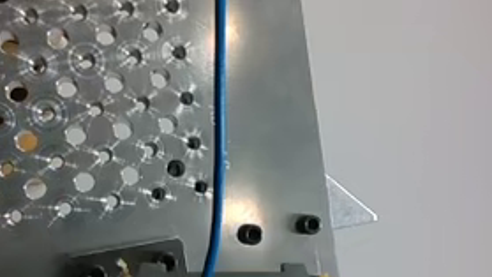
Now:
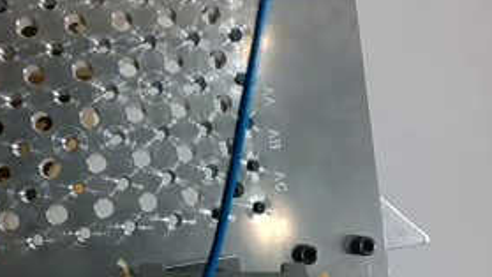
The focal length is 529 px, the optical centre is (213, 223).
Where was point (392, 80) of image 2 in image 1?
[338, 55]
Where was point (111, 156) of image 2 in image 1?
[41, 133]
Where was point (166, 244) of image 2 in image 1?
[103, 226]
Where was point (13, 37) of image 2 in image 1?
out of view
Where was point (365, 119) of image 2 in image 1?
[310, 94]
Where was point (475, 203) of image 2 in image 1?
[422, 181]
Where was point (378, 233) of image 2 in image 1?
[324, 212]
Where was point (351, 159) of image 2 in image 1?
[296, 136]
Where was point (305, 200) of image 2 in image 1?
[249, 178]
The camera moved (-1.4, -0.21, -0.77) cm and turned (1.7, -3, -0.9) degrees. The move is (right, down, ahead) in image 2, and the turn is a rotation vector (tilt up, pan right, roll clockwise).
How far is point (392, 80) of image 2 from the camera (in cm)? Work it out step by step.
Same point in image 1: (338, 55)
Lens distortion: small
Without the rotation = (338, 55) rotated by (-1.7, 3, 0.9) degrees = (369, 72)
Parallax in x = 369 − 392 = -23 px
Pixels from centre = 369 − 213 = 156 px
Depth = (focal length × move right − pixels from centre × move ahead) ÷ parallax = (529 × (-1.4) − 156 × (-0.77)) ÷ (-23) = (-740.6 − (-120.12)) ÷ (-23) = -620.48 ÷ (-23) = 27.0 cm
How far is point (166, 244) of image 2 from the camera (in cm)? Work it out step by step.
Same point in image 1: (103, 226)
Lens distortion: small
Without the rotation = (103, 226) rotated by (-1.7, 3, 0.9) degrees = (131, 240)
Parallax in x = 131 − 166 = -35 px
Pixels from centre = 131 − 213 = -82 px
Depth = (focal length × move right − pixels from centre × move ahead) ÷ parallax = (529 × (-1.4) − (-82) × (-0.77)) ÷ (-35) = (-740.6 − 63.14) ÷ (-35) = -803.74 ÷ (-35) = 23.0 cm
